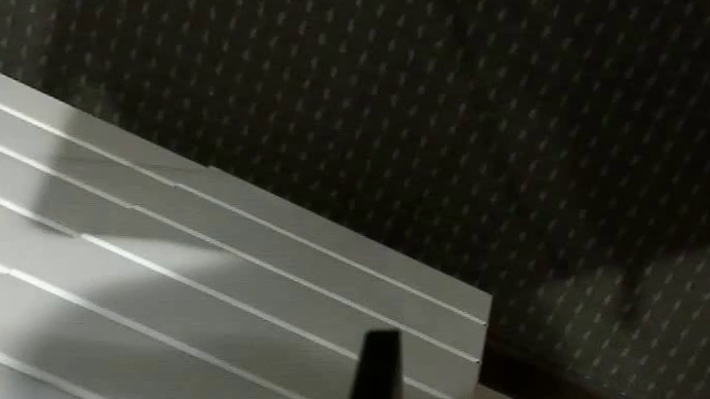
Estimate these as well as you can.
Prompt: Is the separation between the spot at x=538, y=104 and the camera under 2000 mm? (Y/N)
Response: Y

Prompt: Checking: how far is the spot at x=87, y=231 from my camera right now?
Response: approx. 581 mm

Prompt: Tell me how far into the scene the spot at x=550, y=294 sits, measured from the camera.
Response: approx. 888 mm

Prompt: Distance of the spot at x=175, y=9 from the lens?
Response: approx. 930 mm

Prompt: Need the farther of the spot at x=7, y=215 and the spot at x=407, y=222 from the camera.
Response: the spot at x=407, y=222

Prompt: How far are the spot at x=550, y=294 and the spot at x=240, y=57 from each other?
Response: approx. 460 mm

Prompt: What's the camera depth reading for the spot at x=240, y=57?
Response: approx. 924 mm

